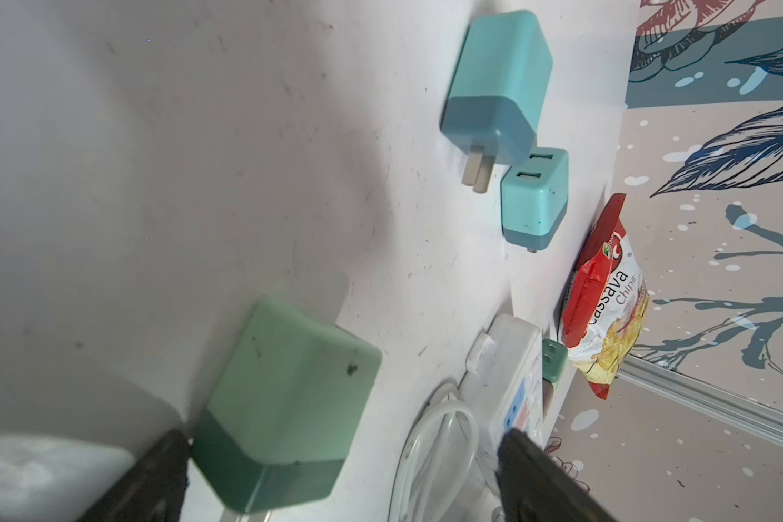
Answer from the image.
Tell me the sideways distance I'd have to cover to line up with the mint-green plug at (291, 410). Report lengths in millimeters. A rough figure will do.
left: 11 millimetres
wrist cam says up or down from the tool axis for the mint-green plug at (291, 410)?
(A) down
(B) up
B
